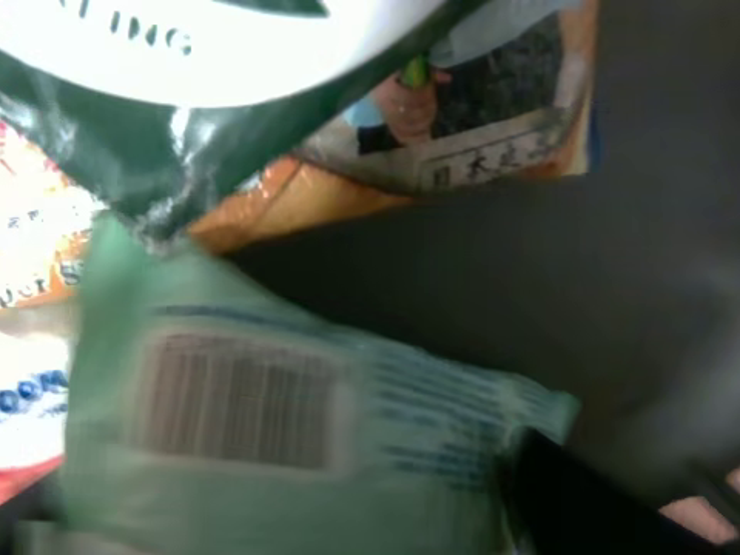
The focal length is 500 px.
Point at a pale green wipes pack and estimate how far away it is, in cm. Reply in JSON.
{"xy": [278, 437], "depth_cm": 7.3}
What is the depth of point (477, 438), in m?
0.09
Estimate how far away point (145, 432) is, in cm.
6.8
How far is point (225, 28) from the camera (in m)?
0.05
